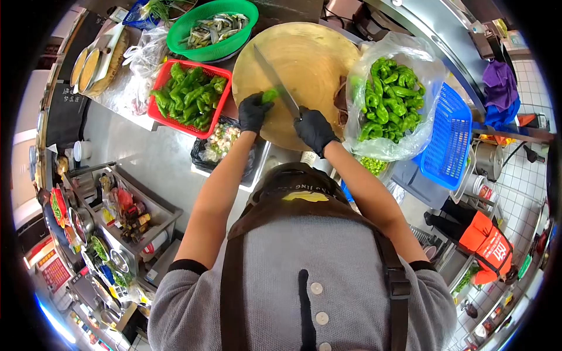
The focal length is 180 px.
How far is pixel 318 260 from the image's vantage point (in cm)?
17.7

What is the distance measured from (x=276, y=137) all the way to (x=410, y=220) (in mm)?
2022

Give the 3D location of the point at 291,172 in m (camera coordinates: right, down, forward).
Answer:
(0.016, -0.022, 0.523)

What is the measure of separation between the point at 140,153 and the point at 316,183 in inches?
70.56

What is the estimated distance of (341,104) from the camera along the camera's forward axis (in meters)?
0.484

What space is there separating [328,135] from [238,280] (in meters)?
0.326

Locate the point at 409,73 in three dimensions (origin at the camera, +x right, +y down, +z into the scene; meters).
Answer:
(0.432, -0.370, 0.437)

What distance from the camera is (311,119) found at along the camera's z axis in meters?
0.369

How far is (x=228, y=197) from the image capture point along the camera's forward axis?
35.4 cm

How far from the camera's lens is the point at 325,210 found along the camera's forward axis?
251mm

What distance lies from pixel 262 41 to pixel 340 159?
1.452 feet

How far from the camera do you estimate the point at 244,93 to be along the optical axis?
0.476m

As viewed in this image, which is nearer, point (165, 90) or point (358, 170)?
point (358, 170)

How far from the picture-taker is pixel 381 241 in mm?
197

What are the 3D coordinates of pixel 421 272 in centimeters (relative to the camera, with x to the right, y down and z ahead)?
(18.5, 12.8, 17.0)

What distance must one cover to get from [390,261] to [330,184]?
32.5 cm

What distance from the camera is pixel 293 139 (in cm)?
50.7

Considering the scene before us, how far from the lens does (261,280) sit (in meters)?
0.160

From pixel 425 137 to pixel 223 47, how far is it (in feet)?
2.138
